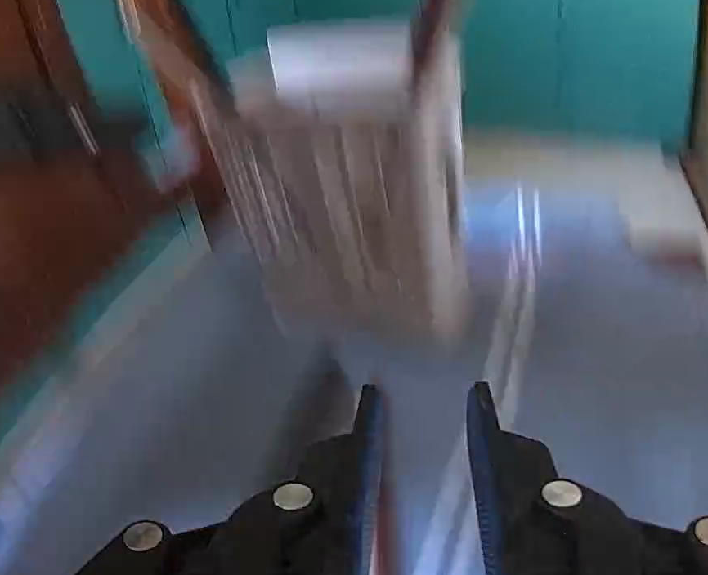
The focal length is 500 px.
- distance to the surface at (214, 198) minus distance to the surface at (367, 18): -1.03 meters
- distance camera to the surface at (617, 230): 0.33 meters
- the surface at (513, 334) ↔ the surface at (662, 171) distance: 1.38 meters
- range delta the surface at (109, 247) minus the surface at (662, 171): -0.99 meters
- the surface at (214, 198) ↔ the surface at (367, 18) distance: 1.30 meters
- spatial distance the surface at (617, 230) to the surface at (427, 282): 0.16 meters
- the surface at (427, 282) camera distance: 0.28 meters
